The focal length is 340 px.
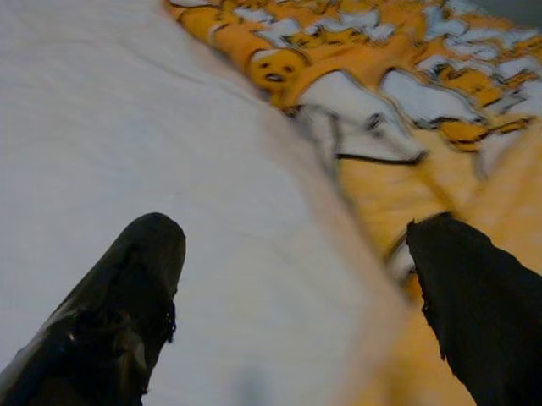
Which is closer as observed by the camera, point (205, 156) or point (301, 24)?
point (205, 156)

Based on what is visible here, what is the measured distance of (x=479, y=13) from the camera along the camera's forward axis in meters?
0.961

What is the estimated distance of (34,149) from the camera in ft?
1.193

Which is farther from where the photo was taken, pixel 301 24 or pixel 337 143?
pixel 301 24

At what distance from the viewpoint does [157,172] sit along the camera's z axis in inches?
14.11

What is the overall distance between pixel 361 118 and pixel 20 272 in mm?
315

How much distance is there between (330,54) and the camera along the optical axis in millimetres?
426

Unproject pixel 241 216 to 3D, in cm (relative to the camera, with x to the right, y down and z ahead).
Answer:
(-2.6, 1.3, 32.7)

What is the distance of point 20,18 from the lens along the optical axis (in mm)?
606

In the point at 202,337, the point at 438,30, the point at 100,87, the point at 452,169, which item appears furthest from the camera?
the point at 438,30

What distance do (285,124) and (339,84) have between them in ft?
0.320

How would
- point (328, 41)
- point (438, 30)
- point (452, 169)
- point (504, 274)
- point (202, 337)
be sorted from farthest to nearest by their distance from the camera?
point (438, 30) → point (328, 41) → point (452, 169) → point (202, 337) → point (504, 274)

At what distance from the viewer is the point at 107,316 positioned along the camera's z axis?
2.45 inches

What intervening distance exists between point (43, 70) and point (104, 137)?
0.632 feet

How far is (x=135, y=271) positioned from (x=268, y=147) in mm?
345

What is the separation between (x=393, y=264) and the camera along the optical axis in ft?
0.901

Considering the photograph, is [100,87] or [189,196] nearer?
[189,196]

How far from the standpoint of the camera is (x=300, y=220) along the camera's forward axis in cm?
33.0

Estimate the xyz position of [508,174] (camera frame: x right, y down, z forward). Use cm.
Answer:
(21.5, -2.6, 31.1)

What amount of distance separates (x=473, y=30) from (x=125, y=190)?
0.907m

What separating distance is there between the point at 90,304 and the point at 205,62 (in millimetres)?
559

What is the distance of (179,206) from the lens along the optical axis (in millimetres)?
329

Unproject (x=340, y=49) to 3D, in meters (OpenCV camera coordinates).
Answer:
(0.089, -0.192, 0.430)
